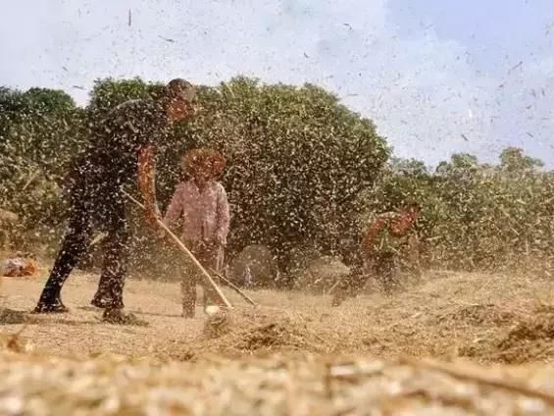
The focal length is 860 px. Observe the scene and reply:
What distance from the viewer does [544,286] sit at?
800 centimetres

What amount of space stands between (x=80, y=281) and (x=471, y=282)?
5.62 metres

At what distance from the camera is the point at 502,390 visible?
1.18 meters

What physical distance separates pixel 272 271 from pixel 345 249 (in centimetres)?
158

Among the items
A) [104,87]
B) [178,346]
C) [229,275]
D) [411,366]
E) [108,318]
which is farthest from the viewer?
[104,87]

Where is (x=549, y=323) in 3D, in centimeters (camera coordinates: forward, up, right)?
(372, -50, 118)

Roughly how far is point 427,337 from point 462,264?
999cm

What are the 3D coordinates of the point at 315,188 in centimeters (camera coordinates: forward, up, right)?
(1735, 38, 77)

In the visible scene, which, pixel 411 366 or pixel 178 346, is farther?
pixel 178 346

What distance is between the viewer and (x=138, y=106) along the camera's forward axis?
650cm

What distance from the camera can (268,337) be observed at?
14.5 ft

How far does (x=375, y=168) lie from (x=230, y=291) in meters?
8.55

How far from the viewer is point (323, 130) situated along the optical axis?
61.2 ft

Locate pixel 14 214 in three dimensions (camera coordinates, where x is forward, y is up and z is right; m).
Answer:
(16.56, -0.12, -5.02)

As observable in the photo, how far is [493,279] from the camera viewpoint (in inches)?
352

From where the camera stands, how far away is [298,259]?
15.7 meters

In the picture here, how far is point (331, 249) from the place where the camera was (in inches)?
636

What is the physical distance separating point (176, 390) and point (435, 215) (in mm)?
15898

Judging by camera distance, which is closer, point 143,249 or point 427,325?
point 427,325

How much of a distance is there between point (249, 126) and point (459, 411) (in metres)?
17.5

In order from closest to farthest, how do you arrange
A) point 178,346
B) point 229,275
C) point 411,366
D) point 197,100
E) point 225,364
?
1. point 411,366
2. point 225,364
3. point 178,346
4. point 229,275
5. point 197,100

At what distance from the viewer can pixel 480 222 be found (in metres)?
17.0

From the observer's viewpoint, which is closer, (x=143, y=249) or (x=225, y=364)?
(x=225, y=364)
